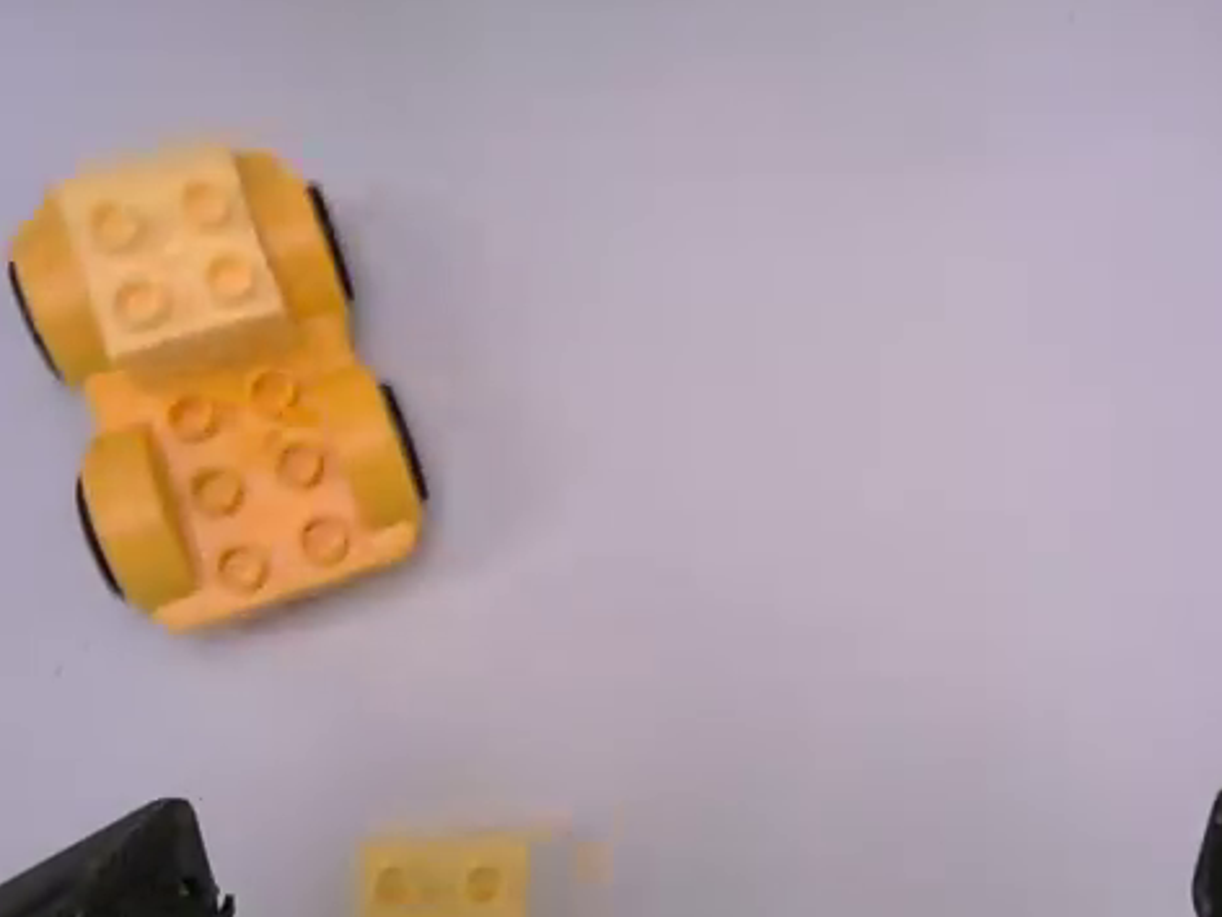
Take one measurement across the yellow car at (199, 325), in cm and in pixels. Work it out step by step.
Real size ~ 8.7 cm
Edge pixels: (148, 160), (283, 598)
Apparent size = sqrt((283 - 148)**2 + (598 - 160)**2) = 458 px
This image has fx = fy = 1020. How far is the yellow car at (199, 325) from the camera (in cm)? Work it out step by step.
Distance = focal length * real size / apparent size = 1020 * 8.7 / 458 = 19.4 cm
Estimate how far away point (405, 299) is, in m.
0.234
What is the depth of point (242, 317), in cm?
18.7
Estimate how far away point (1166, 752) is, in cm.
24.6
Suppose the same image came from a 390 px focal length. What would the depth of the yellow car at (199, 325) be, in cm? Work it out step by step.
Distance = focal length * real size / apparent size = 390 * 8.7 / 458 = 7.4 cm
